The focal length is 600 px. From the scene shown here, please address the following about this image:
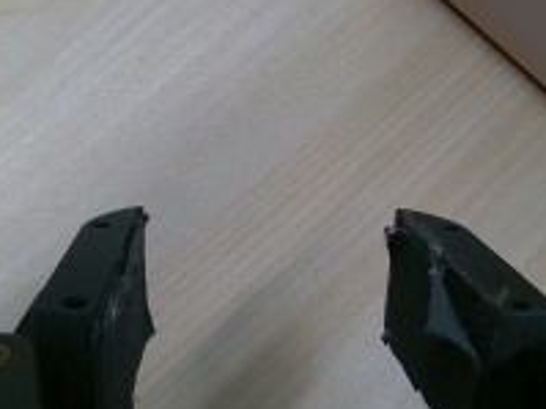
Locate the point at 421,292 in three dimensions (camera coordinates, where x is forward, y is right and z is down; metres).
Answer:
(0.094, 0.023, 0.014)

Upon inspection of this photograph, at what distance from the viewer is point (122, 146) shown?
0.477 ft

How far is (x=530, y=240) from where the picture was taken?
0.154 metres

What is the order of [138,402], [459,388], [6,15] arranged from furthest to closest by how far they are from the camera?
[6,15], [138,402], [459,388]

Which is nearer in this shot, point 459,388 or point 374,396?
point 459,388

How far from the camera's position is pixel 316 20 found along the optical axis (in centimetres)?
16.7

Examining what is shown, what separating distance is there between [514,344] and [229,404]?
0.071m

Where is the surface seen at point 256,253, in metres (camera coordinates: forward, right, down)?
(0.141, -0.004, 0.012)

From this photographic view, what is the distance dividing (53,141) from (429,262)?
9.6cm

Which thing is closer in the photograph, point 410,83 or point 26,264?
point 26,264

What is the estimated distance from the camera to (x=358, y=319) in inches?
5.49

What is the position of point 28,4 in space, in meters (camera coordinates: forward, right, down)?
(0.155, -0.065, -0.053)

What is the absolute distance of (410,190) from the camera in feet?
0.504

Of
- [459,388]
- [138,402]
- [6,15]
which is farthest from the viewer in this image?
[6,15]

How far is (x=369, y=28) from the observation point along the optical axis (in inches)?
6.64

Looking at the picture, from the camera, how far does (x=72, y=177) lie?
0.141 m

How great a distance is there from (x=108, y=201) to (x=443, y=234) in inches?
3.14

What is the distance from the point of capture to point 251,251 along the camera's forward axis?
0.464 feet

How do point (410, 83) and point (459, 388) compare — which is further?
point (410, 83)

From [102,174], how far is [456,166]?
90 mm

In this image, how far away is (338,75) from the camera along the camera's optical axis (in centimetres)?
16.2

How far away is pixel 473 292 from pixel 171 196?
0.082m
